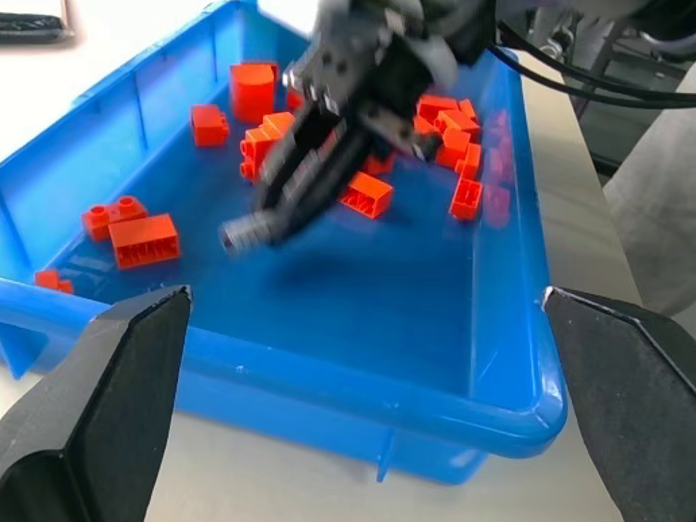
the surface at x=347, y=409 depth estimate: 0.155 m
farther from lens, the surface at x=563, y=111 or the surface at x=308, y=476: The surface at x=563, y=111
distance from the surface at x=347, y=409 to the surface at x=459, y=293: 0.133 m
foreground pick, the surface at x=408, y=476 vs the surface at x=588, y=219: The surface at x=408, y=476
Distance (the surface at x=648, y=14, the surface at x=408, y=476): 0.263 m
